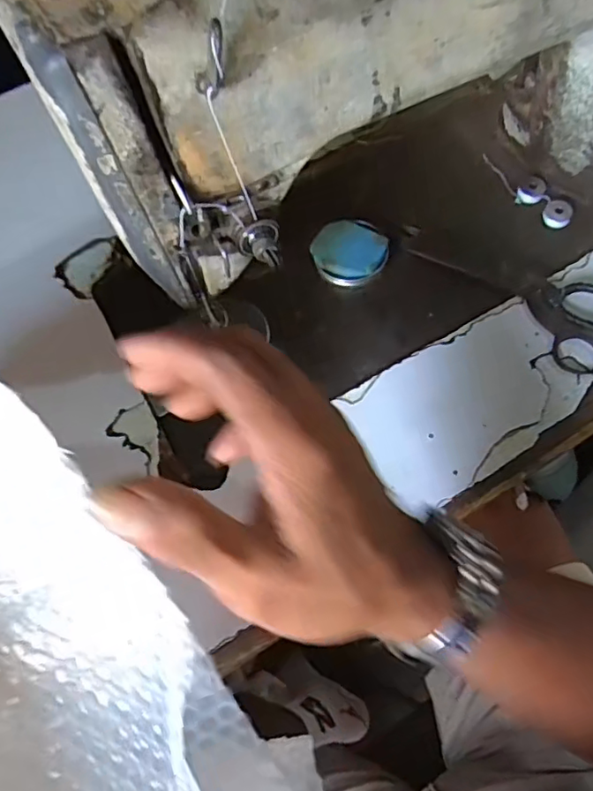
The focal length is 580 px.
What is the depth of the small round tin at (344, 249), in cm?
43.2
